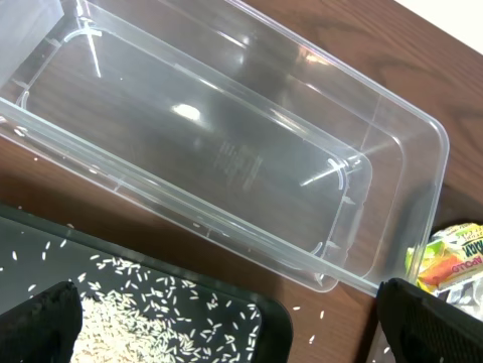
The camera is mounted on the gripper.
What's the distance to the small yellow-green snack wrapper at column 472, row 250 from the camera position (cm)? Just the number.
32.1
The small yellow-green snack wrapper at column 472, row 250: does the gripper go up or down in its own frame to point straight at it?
down
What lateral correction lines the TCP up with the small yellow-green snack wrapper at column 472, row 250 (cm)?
right 24.3
